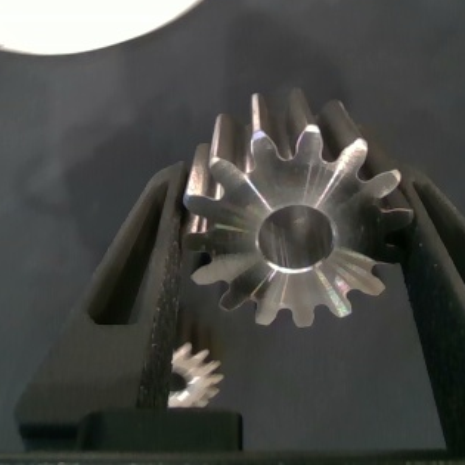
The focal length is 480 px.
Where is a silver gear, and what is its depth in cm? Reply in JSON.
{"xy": [282, 205], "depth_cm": 10.0}
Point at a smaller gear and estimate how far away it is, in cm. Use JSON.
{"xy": [194, 371], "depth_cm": 20.7}
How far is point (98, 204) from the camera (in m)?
0.19
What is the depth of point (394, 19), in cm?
17.3
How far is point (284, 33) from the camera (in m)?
0.17
